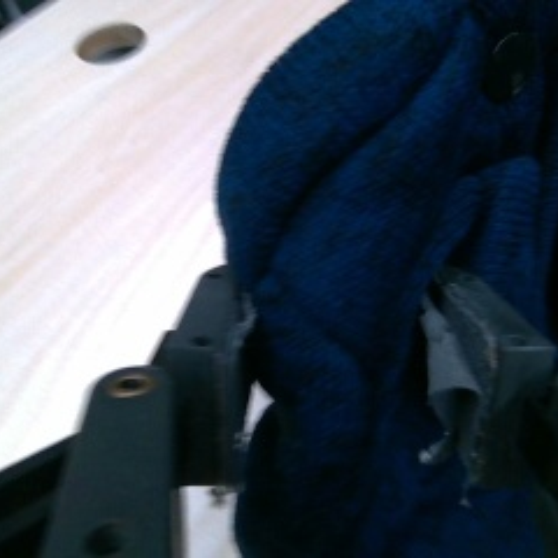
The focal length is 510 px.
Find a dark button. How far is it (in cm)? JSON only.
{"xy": [512, 63], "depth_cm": 8.9}
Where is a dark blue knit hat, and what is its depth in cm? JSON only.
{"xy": [408, 166], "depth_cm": 8.1}
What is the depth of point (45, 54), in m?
0.352
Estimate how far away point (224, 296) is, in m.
0.092
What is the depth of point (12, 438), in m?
0.201
